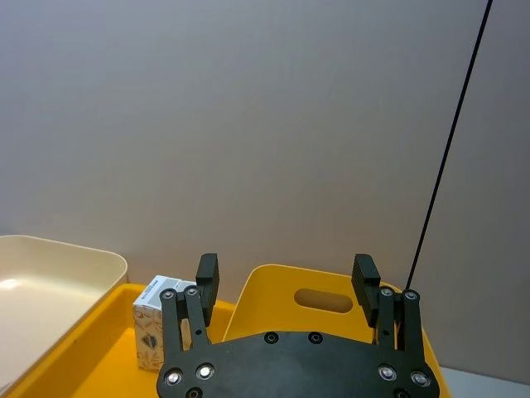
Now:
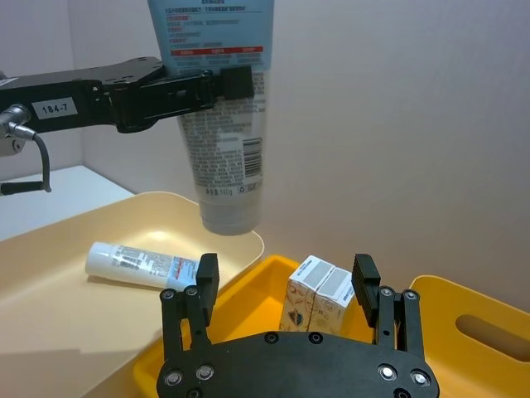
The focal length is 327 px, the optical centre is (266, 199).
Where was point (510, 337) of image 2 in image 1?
[335, 296]
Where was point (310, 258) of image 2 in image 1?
[156, 278]
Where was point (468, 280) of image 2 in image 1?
[296, 260]
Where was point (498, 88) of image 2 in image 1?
[276, 99]
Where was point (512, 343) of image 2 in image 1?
[337, 301]
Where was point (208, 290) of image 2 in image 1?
on the gripper
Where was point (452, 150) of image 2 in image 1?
[257, 154]
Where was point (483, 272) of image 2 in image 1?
[305, 250]
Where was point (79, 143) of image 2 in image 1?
out of view
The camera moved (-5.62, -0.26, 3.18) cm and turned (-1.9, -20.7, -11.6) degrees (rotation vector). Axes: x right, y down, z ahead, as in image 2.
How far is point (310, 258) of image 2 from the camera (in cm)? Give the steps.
In image 1: (156, 278)
Lens distortion: small
With the camera's turn undone = (156, 278) rotated by (1.9, 20.7, 11.6) degrees = (266, 252)
Disparity in x = 266 - 310 = -44 px
Pixels from centre = 266 - 266 = 0 px
Depth = (focal length * move right - pixels from centre * move ahead) / disparity = (327 * (-5.62) - 0 * 3.18) / (-44) = (-1837.74 - 0) / (-44) = -1837.74 / (-44) = 41.8 cm
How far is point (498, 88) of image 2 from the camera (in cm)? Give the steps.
In image 1: (276, 99)
Lens distortion: small
With the camera's turn undone = (276, 99) rotated by (1.9, 20.7, 11.6) degrees = (425, 94)
Disparity in x = 425 - 498 = -73 px
Pixels from centre = 425 - 266 = 159 px
Depth = (focal length * move right - pixels from centre * move ahead) / disparity = (327 * (-5.62) - 159 * 3.18) / (-73) = (-1837.74 - 505.62) / (-73) = -2343.36 / (-73) = 32.1 cm
